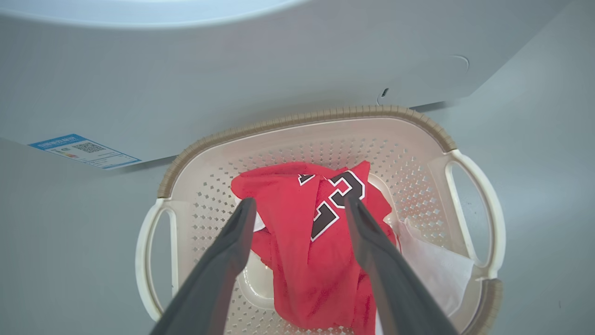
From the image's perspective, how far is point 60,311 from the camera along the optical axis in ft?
0.873

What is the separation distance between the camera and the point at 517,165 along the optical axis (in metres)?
0.386

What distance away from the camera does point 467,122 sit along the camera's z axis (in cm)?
39.0

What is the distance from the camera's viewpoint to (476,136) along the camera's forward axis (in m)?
0.387

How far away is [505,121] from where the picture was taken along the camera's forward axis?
0.401 meters

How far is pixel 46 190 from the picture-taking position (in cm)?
28.8

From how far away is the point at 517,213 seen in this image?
1.201ft

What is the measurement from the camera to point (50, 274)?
10.69 inches

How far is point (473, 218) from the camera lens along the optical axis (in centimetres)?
35.5
